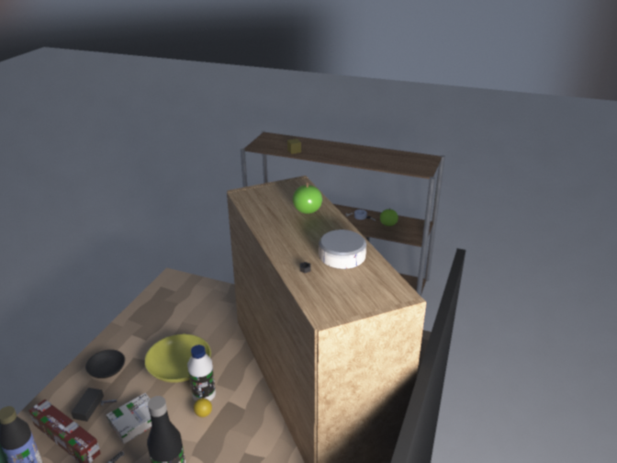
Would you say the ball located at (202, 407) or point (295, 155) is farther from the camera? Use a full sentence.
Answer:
Comparing how far the ball located at (202, 407) and point (295, 155) are from the camera, the farther is point (295, 155).
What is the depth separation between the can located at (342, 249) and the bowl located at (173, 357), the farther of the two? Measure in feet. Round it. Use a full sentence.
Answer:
Seen from the camera, the bowl located at (173, 357) lies further off than the can located at (342, 249) by about 1 ft.
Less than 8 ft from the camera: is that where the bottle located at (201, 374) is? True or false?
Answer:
True
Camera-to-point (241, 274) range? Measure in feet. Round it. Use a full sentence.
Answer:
The estimated depth of point (241, 274) from the camera is 4 ft.
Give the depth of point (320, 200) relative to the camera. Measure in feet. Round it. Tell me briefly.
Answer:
From the lens, point (320, 200) is about 4 ft away.
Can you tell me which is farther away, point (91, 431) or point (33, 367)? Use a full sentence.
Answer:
In this photo, of point (91, 431) and point (33, 367), the more distant one is point (33, 367).
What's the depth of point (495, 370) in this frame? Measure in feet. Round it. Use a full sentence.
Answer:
In this image, the depth of point (495, 370) is roughly 7 ft.
